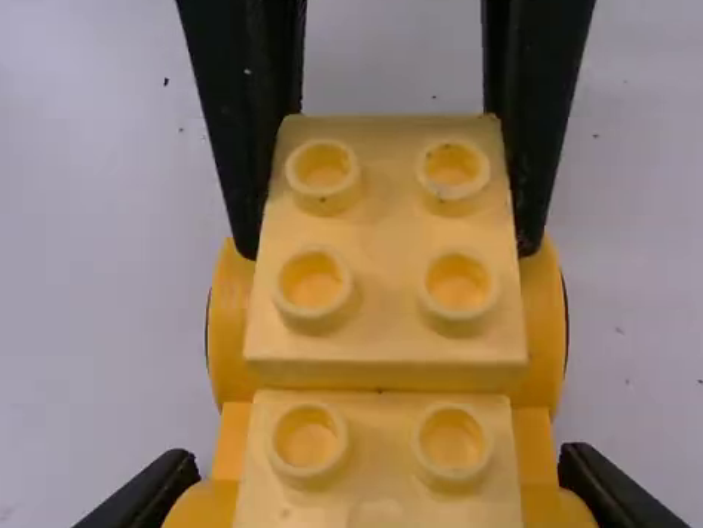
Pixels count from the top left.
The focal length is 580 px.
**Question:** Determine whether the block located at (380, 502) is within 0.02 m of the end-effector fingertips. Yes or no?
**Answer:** No.

